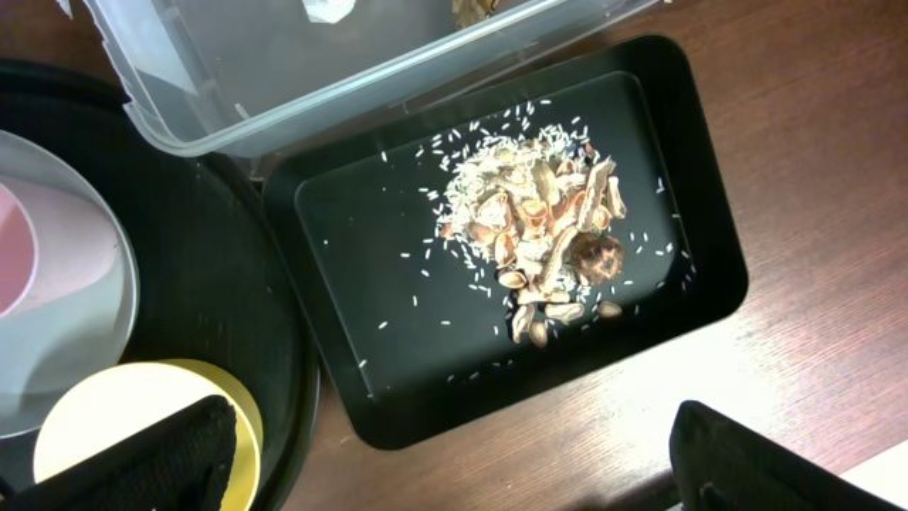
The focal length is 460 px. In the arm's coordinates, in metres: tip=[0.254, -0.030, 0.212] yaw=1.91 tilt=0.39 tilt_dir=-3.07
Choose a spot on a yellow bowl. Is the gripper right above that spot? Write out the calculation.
Yellow bowl: pixel (134, 395)
Going straight down, the gripper lands at: (416, 289)
Offset right in the picture ≈ -0.161 m
Offset up in the picture ≈ -0.053 m
Picture right, in the arm's axes = (cos(yaw), sin(yaw)) = (cos(1.91), sin(1.91)) = (-0.333, 0.943)
Picture up, in the arm's axes = (-sin(yaw), cos(yaw)) = (-0.943, -0.333)
Move = offset right * picture right + offset up * picture up = -0.161 * (-0.333, 0.943) + (-0.053) * (-0.943, -0.333) = (0.104, -0.134) m
Target = tip + move = (0.254, -0.030) + (0.104, -0.134) = (0.358, -0.164) m
Length of the move = sqrt(0.104^2 + (-0.134)^2) = 0.170 m
Lined up (within 0.02 m)? 0.170 >= 0.02, so no
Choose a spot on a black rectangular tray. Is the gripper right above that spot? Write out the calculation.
Black rectangular tray: pixel (443, 374)
Going straight down, the gripper lands at: (416, 289)
Offset right in the picture ≈ 0.018 m
Offset up in the picture ≈ -0.059 m
Picture right, in the arm's axes = (cos(yaw), sin(yaw)) = (cos(1.91), sin(1.91)) = (-0.333, 0.943)
Picture up, in the arm's axes = (-sin(yaw), cos(yaw)) = (-0.943, -0.333)
Move = offset right * picture right + offset up * picture up = 0.018 * (-0.333, 0.943) + (-0.059) * (-0.943, -0.333) = (0.050, 0.037) m
Target = tip + move = (0.254, -0.030) + (0.050, 0.037) = (0.304, 0.007) m
Length of the move = sqrt(0.050^2 + 0.037^2) = 0.062 m
Lined up (within 0.02 m)? 0.062 >= 0.02, so no
